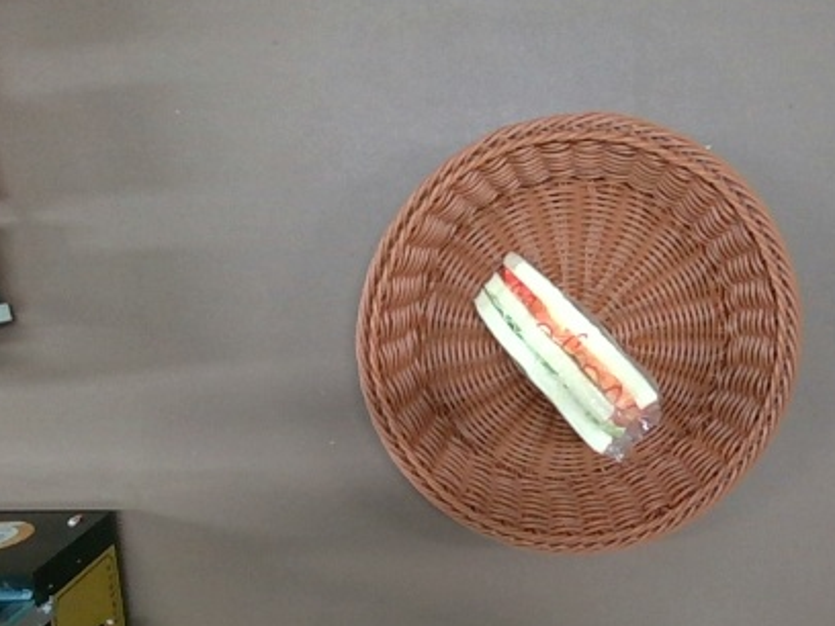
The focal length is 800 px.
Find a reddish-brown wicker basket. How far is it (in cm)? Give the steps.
Position in the image: (637, 219)
Endpoints: (359, 332), (799, 332)
Size in pixels = 799 − 359 = 440 px
True size ≈ 29.1 cm
Depth = focal length × true size ÷ size in pixels = 800 × 29.1 ÷ 440 = 52.9 cm
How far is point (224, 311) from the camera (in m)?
0.572
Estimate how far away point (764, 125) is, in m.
0.548
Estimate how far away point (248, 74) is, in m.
0.535
